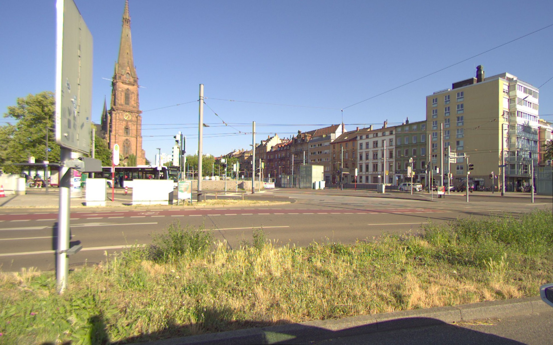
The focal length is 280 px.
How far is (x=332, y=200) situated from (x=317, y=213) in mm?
8636

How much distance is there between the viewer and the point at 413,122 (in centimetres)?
7506

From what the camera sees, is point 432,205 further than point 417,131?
No

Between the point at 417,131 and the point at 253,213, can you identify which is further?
the point at 417,131

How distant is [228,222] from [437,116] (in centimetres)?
7423

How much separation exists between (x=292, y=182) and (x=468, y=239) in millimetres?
59742

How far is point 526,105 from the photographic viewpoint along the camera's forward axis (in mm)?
63499

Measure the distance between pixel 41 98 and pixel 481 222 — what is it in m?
80.2

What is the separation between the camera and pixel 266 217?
10.5m

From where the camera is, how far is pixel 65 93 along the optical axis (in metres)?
3.09

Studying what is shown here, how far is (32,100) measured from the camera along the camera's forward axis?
61.6m

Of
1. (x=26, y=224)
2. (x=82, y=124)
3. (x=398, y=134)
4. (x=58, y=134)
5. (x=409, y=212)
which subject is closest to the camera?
(x=58, y=134)

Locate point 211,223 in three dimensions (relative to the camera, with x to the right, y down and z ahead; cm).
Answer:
(-219, 154, 929)

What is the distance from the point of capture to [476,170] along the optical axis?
202 feet

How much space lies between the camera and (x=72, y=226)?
7.94 m

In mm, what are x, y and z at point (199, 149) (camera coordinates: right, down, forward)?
(-4954, -1544, 17752)

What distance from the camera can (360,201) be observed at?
1939 cm

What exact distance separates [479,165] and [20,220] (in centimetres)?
7331

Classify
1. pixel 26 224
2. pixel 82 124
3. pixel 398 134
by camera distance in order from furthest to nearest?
pixel 398 134 → pixel 26 224 → pixel 82 124

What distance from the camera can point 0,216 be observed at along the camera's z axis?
9708 millimetres

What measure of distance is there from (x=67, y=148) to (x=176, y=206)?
1015 centimetres

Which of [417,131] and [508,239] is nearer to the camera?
[508,239]

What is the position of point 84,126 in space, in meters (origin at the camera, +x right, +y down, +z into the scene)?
(-2.62, -0.63, 3.83)
